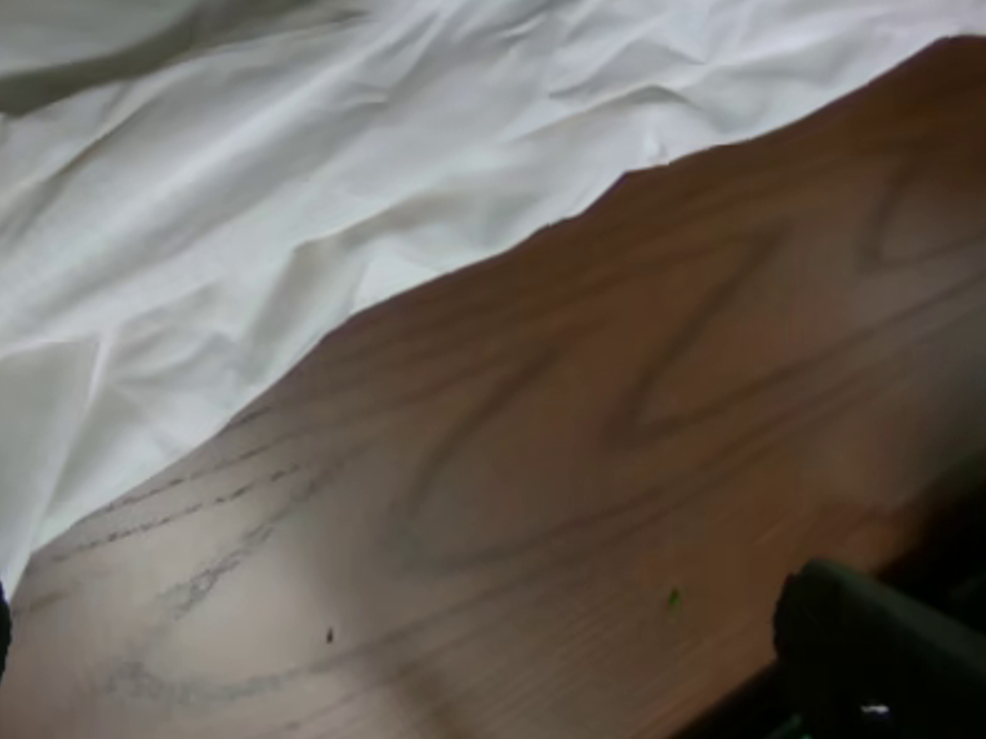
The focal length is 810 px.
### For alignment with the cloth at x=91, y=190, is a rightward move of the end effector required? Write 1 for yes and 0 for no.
0

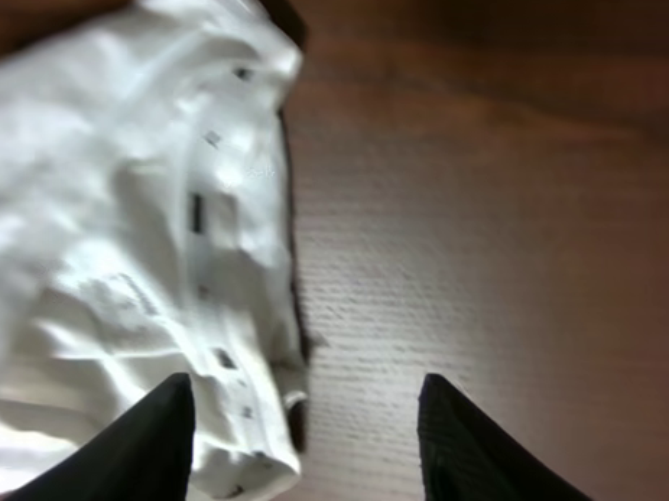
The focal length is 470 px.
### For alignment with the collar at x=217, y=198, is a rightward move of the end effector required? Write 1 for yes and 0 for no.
0

